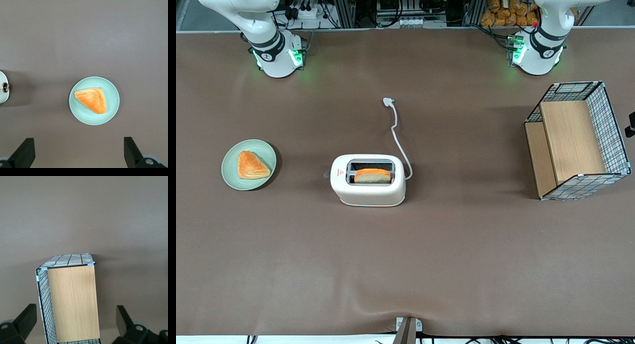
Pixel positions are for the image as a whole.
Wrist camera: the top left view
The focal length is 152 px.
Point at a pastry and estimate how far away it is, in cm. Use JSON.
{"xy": [92, 100], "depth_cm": 57.4}
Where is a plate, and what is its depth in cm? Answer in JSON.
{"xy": [112, 91], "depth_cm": 60.5}
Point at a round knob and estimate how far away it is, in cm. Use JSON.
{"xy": [5, 87], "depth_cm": 56.8}
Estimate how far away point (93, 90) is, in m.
0.587
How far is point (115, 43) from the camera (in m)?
0.584
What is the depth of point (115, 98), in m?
0.608
